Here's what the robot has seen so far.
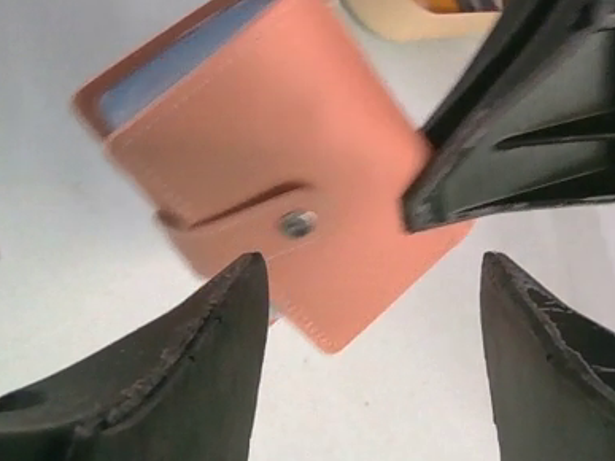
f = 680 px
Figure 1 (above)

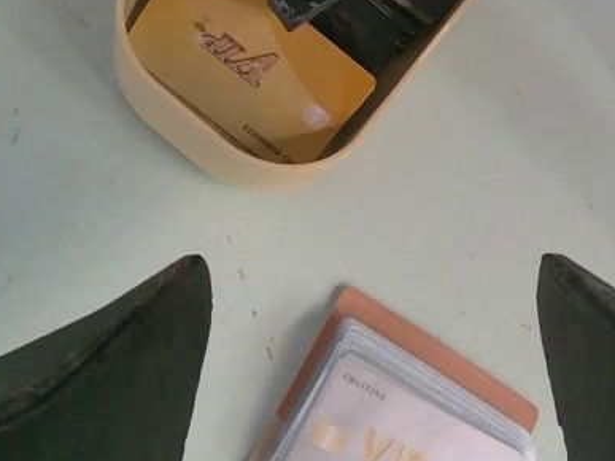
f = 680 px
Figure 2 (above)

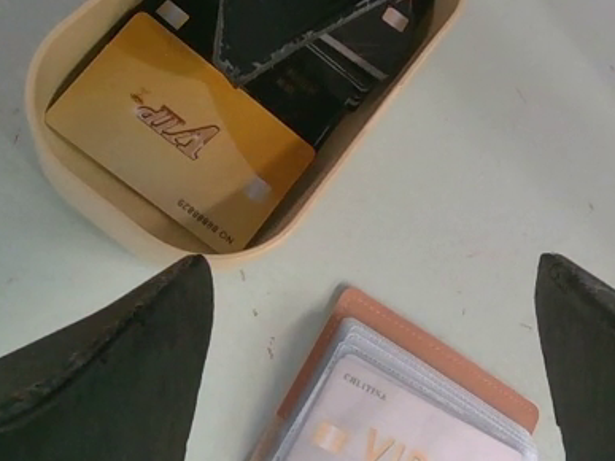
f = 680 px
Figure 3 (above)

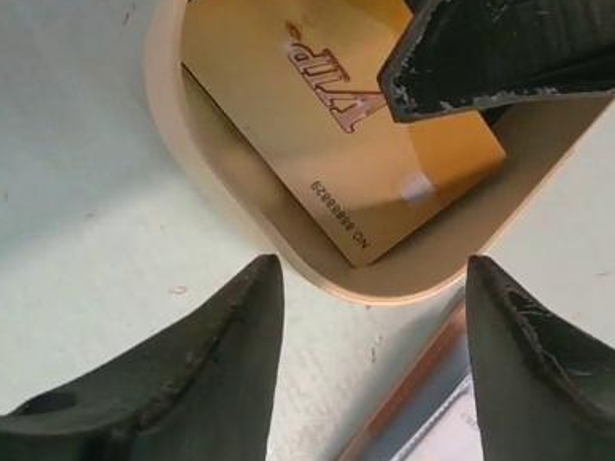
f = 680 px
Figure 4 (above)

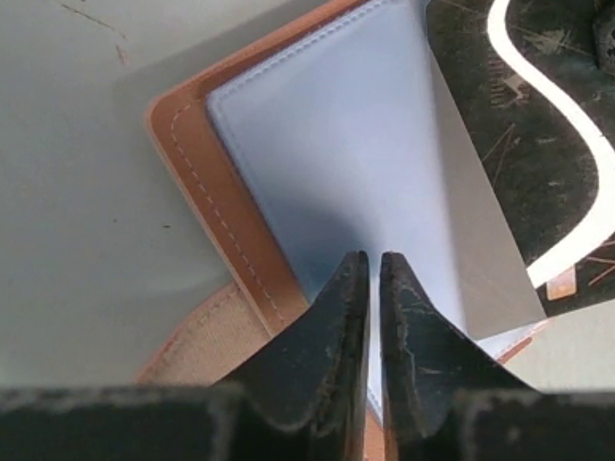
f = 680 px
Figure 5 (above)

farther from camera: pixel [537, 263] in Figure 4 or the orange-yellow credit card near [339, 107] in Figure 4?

pixel [537, 263] in Figure 4

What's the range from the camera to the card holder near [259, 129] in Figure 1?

7.1 inches

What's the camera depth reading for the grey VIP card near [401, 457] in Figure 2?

10.1 inches

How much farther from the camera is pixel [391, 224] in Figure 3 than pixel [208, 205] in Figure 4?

4.1 inches

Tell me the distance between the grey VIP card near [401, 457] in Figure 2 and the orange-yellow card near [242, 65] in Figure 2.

6.1 inches

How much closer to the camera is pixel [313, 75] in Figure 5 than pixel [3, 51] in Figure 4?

1.0 inches

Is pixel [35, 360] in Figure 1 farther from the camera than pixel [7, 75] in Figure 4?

yes

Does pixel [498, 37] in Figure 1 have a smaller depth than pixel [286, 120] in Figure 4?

no

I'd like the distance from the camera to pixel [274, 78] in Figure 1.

6.9 inches

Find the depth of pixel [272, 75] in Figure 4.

6.8 inches

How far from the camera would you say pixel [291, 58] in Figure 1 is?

6.9 inches

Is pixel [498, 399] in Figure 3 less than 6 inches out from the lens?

no

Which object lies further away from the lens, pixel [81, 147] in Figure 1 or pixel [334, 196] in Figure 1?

pixel [81, 147] in Figure 1

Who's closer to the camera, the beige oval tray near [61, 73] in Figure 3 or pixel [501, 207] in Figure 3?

the beige oval tray near [61, 73] in Figure 3

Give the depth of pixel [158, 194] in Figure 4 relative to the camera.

7.3 inches

